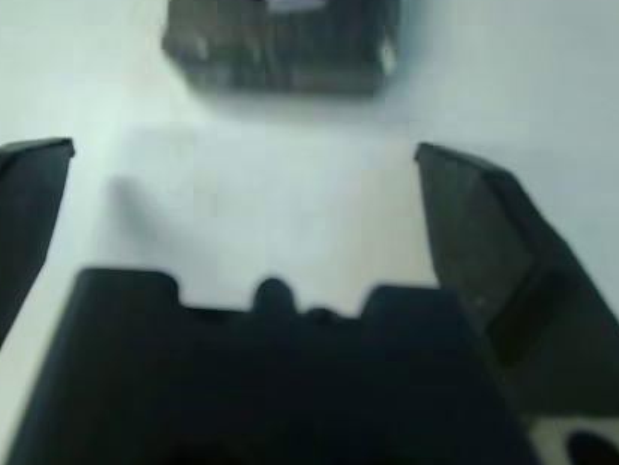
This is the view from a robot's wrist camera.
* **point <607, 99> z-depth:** 4.9 inches
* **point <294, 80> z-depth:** 4.4 inches
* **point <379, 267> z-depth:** 4.7 inches
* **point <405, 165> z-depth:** 4.8 inches
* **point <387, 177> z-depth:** 4.8 inches
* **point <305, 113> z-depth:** 4.9 inches
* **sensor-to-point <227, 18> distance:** 4.2 inches
